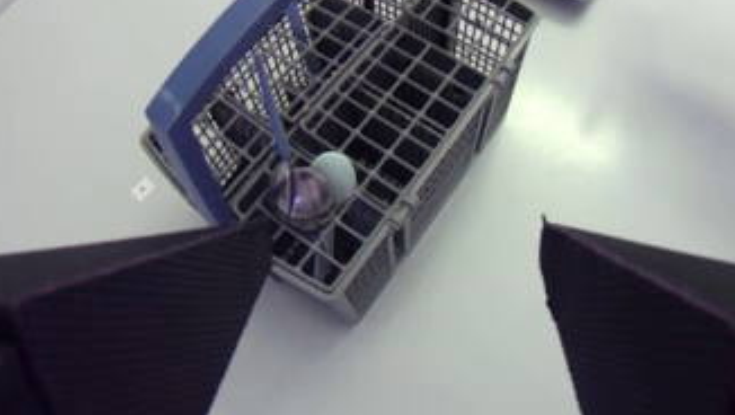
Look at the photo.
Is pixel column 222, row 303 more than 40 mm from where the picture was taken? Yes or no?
yes

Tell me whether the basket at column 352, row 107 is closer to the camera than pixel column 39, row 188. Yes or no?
yes

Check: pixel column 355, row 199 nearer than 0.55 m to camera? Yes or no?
yes

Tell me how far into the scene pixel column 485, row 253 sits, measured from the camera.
About 36.3 cm.

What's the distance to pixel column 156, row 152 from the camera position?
Around 27.4 cm.

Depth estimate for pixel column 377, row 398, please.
Looks like 33.3 cm.

